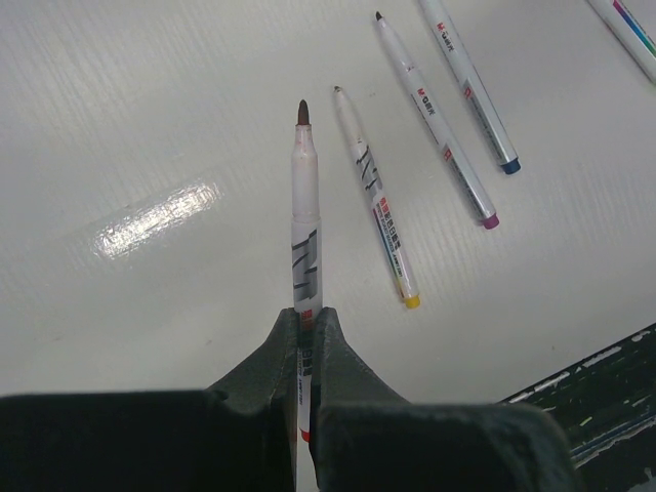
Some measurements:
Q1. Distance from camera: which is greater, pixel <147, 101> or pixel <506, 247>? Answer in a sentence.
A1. Between pixel <147, 101> and pixel <506, 247>, the object deeper in the scene is pixel <506, 247>.

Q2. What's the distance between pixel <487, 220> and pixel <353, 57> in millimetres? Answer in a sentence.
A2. The segment joining pixel <487, 220> and pixel <353, 57> has a length of 116 millimetres.

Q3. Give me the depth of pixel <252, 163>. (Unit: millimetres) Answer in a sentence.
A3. Pixel <252, 163> appears at a camera distance of 211 millimetres.

